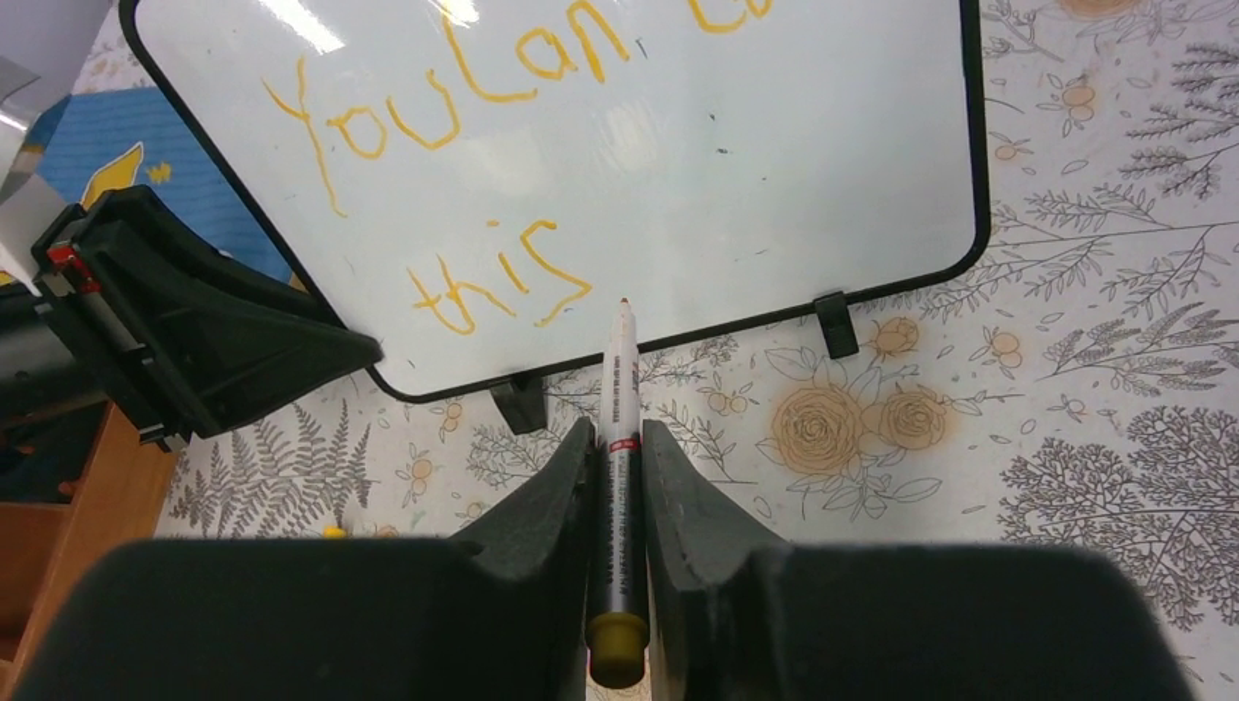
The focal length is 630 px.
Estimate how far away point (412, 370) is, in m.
0.33
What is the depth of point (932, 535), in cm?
26.1
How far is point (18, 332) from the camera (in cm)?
24.4
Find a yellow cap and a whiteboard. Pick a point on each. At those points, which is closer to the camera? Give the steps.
Yellow cap: pixel (617, 634), depth ≈ 9.3 cm
Whiteboard: pixel (509, 161), depth ≈ 25.4 cm
Comparison: 9.3 < 25.4
Closer to the camera: yellow cap
